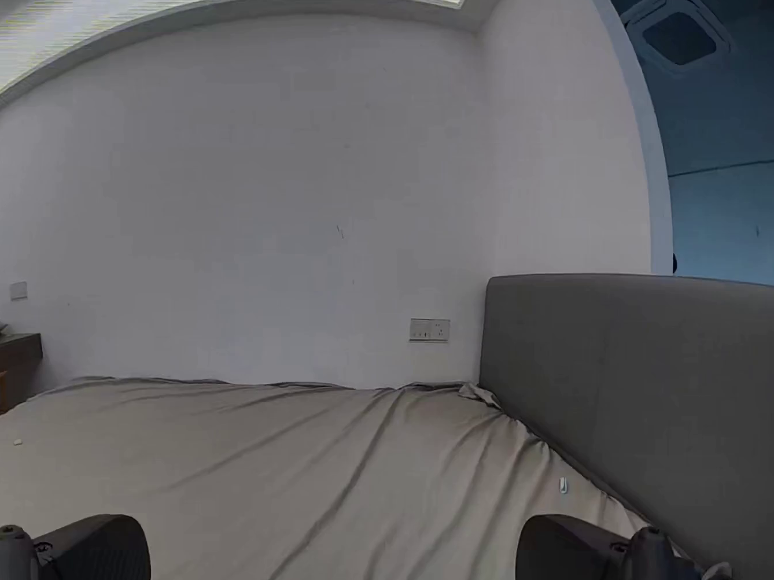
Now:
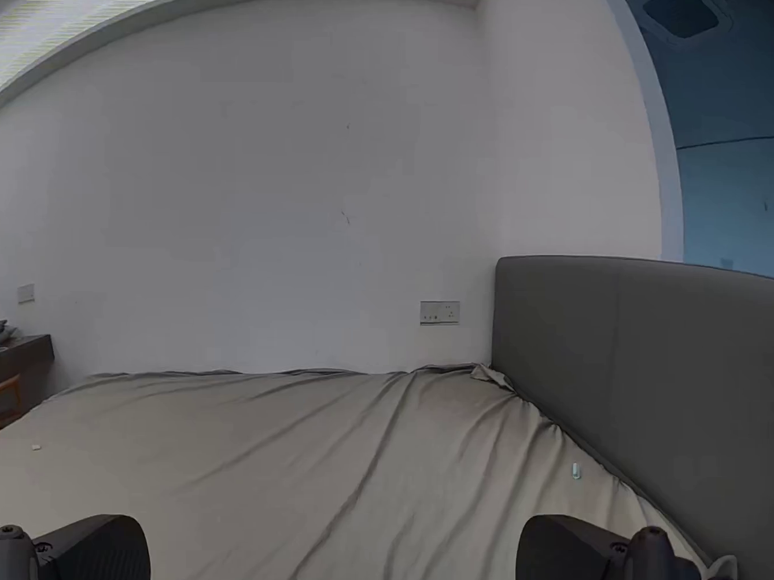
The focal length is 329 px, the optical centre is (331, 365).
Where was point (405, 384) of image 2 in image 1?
[392, 400]
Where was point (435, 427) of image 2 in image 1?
[421, 441]
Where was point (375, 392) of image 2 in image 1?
[361, 407]
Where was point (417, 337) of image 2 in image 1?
[405, 354]
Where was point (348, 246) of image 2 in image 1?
[340, 261]
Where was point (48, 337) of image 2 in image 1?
[38, 336]
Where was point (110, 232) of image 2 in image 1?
[106, 235]
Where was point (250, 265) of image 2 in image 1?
[242, 276]
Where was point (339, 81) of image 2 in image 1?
[340, 99]
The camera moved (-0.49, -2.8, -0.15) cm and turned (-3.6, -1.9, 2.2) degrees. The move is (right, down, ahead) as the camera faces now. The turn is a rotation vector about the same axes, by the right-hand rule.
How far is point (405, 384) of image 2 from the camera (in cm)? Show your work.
In image 1: (392, 400)
Lens distortion: small
Without the rotation = (392, 400) rotated by (3.6, 1.9, -2.2) degrees = (404, 377)
Disparity in y = 377 - 384 = -7 px, too small to triangulate
Estimated depth ≈ 125.0 cm
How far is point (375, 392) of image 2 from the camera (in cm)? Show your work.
In image 1: (361, 407)
Lens distortion: small
Without the rotation = (361, 407) rotated by (3.6, 1.9, -2.2) degrees = (373, 385)
Disparity in y = 385 - 392 = -7 px, too small to triangulate
Estimated depth ≈ 117.7 cm
